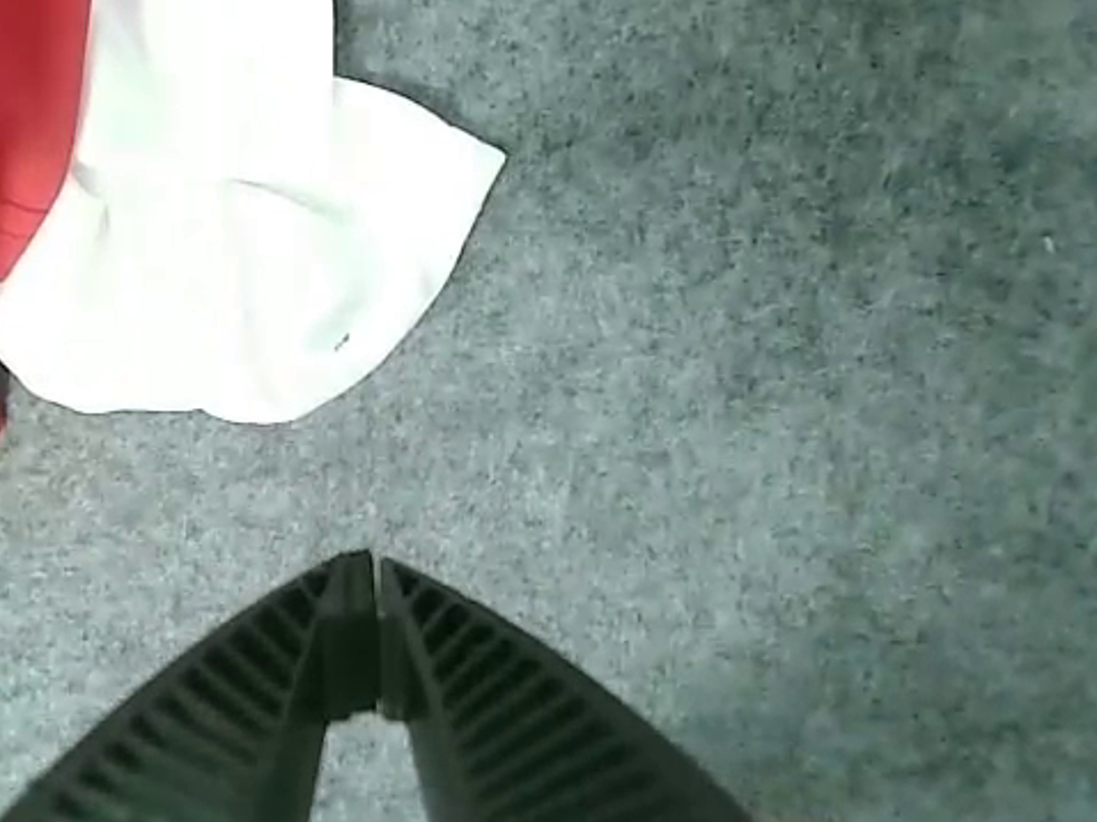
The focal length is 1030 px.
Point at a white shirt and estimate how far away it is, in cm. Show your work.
Position in the image: (260, 196)
Opposite edges: (85, 90), (472, 227)
Apparent span = √((472 − 85)² + (227 − 90)²) = 411 px
Real span ≈ 7.8 cm
Distance from the camera = focal length × real span ÷ apparent span = 1030 × 7.8 ÷ 411 = 19.5 cm
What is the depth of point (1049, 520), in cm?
22.6
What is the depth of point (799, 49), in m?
0.206
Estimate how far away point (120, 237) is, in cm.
19.7
